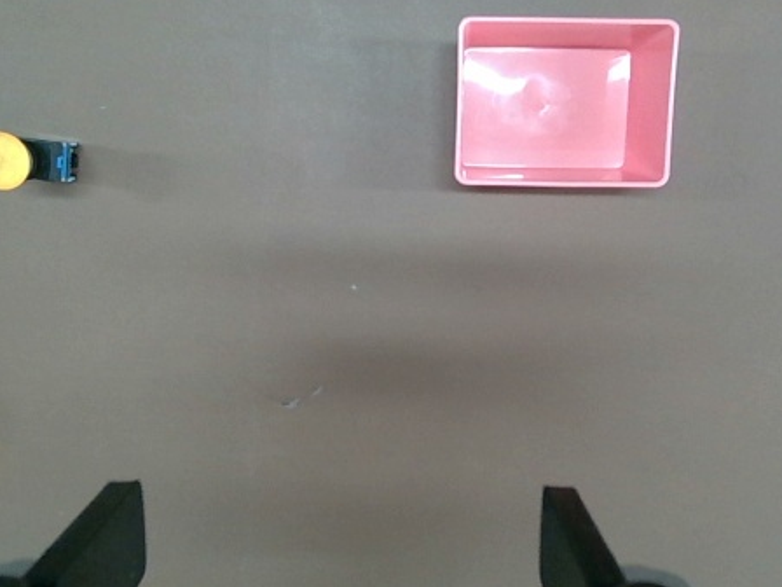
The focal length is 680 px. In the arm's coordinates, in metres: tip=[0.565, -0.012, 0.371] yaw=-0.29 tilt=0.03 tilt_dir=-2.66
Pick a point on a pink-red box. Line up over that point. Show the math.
Pink-red box: pixel (568, 23)
Going straight down, the gripper lands at: (385, 269)
Offset right in the image ≈ 0.124 m
Offset up in the image ≈ 0.174 m
Image right, in the arm's axes = (cos(yaw), sin(yaw)) = (cos(-0.29), sin(-0.29)) = (0.958, -0.286)
Image up, in the arm's axes = (-sin(yaw), cos(yaw)) = (0.286, 0.958)
Move = offset right · image right + offset up · image up = 0.124 · (0.958, -0.286) + 0.174 · (0.286, 0.958) = (0.169, 0.131) m
New position = tip + move = (0.565, -0.012) + (0.169, 0.131) = (0.734, 0.119) m
Length of the move = √(0.169² + 0.131²) = 0.214 m
Lined up before moving (within 0.02 m)? 0.214 ≥ 0.02, so no
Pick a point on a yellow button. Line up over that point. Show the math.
Yellow button: pixel (4, 159)
Going straight down, the gripper lands at: (385, 269)
Offset right in the image ≈ -0.251 m
Offset up in the image ≈ 0.088 m
Image right, in the arm's axes = (cos(yaw), sin(yaw)) = (cos(-0.29), sin(-0.29)) = (0.958, -0.286)
Image up, in the arm's axes = (-sin(yaw), cos(yaw)) = (0.286, 0.958)
Move = offset right · image right + offset up · image up = -0.251 · (0.958, -0.286) + 0.088 · (0.286, 0.958) = (-0.215, 0.156) m
New position = tip + move = (0.565, -0.012) + (-0.215, 0.156) = (0.350, 0.144) m
Length of the move = √((-0.215)² + 0.156²) = 0.266 m
Lined up before moving (within 0.02 m)? 0.266 ≥ 0.02, so no
